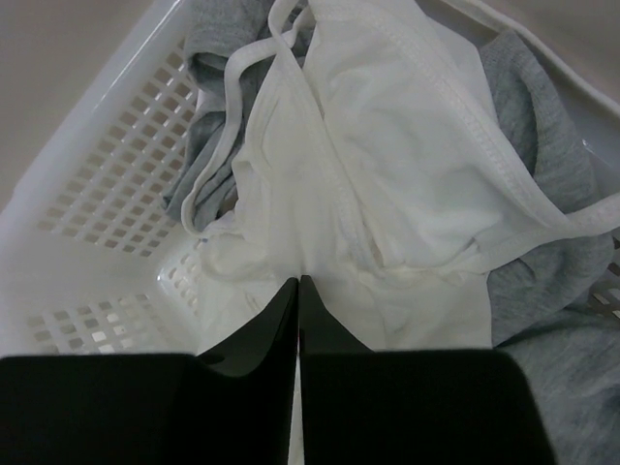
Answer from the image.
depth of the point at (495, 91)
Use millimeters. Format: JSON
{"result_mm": 123}
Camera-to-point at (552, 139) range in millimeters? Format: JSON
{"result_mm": 115}
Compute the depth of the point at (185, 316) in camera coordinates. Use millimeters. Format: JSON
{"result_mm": 274}
